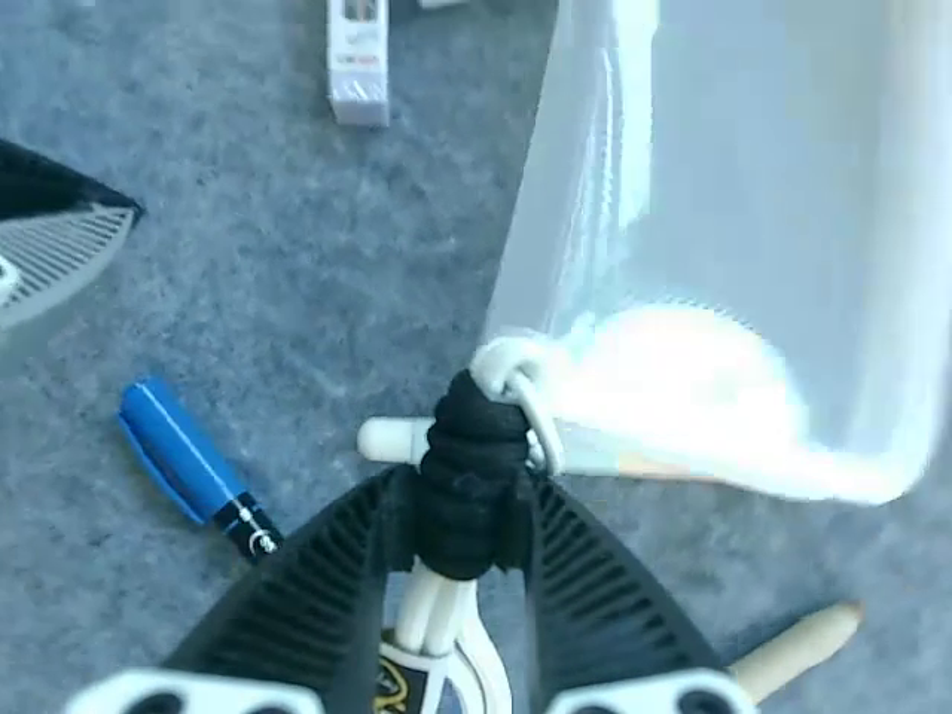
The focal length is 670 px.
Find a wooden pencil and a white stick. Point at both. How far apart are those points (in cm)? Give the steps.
Wooden pencil: pixel (789, 647), depth ~ 18.7 cm
White stick: pixel (390, 438), depth ~ 18.2 cm
Offset across the image ~ 12.5 cm
Depth offset = 18.7 - 18.2 = 0.5 cm
Total distance = sqrt(offset across the image**2 + depth offset**2) = sqrt(12.5**2 + 0.5**2) = 12.5 cm
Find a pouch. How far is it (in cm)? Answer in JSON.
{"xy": [729, 223], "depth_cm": 20.7}
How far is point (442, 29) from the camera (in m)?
0.21
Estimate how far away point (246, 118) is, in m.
0.20
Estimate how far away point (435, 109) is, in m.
0.20
